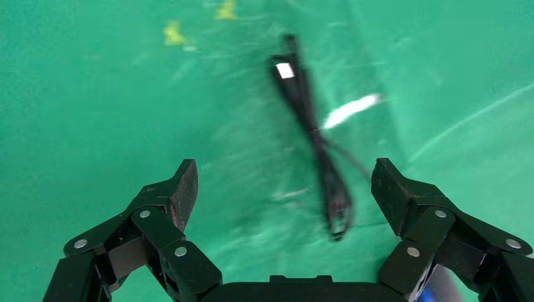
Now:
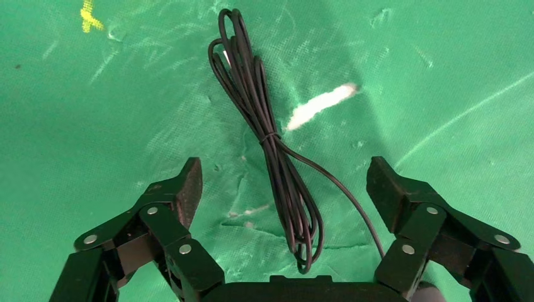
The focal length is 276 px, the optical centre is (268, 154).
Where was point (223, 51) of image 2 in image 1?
[277, 64]
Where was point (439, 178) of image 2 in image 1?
[446, 173]
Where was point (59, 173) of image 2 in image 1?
[138, 157]
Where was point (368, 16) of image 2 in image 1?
[390, 40]
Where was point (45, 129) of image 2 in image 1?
[130, 121]
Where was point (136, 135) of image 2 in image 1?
[203, 128]
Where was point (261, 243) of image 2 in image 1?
[298, 220]
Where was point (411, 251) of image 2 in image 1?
on the gripper
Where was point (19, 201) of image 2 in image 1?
[105, 178]
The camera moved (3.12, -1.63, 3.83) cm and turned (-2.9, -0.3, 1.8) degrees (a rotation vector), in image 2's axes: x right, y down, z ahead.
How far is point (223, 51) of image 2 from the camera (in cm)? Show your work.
In image 1: (277, 64)
Lens distortion: small
Corrected for the turn = (277, 64) rotated by (2.9, 0.3, -1.8) degrees = (276, 48)
Parallax in x = 276 - 223 = 53 px
Pixels from centre = 276 - 268 = 8 px
Depth = (focal length * move right - pixels from centre * move ahead) / parallax = (276 * 3.12 - 8 * 3.83) / 53 = (861.12 - 30.64) / 53 = 830.48 / 53 = 15.7 cm
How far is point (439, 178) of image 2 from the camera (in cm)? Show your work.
In image 1: (446, 173)
Lens distortion: small
Corrected for the turn = (446, 173) rotated by (2.9, 0.3, -1.8) degrees = (448, 153)
Parallax in y = 153 - 178 = -25 px
Pixels from centre = 153 - 154 = -1 px
Depth = (focal length * move down - pixels from centre * move ahead) / parallax = (276 * (-1.63) - (-1) * 3.83) / (-25) = (-449.88 - (-3.83)) / (-25) = -446.05 / (-25) = 17.8 cm
